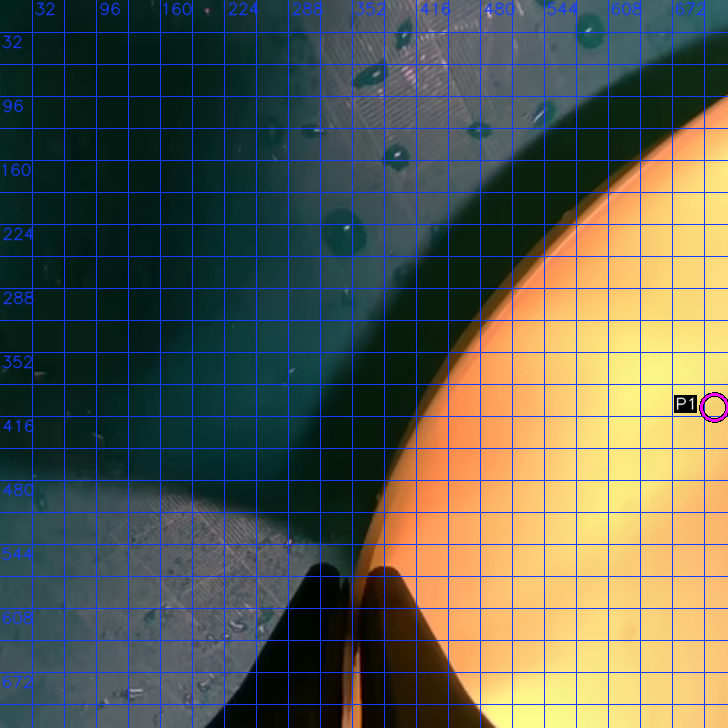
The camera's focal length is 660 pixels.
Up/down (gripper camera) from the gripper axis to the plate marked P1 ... up
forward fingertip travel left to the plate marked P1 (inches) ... 0.9
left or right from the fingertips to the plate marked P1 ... right
